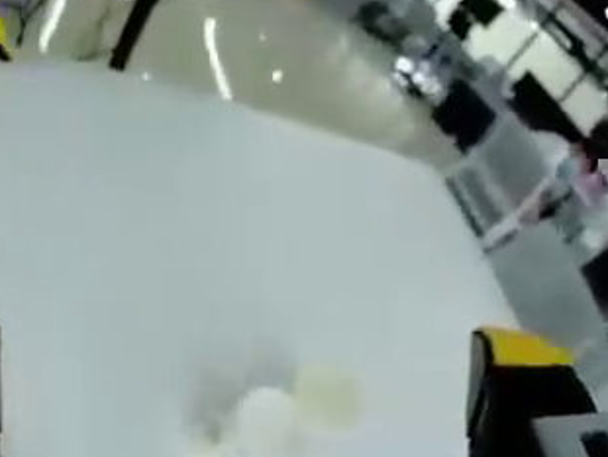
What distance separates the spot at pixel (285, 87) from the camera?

298.1 centimetres

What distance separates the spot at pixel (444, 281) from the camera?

74.1 centimetres

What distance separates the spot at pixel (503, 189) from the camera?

205.4 centimetres

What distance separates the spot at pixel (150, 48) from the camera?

225.2 centimetres

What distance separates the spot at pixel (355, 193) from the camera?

72.7 centimetres

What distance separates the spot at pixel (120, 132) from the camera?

46.0 centimetres

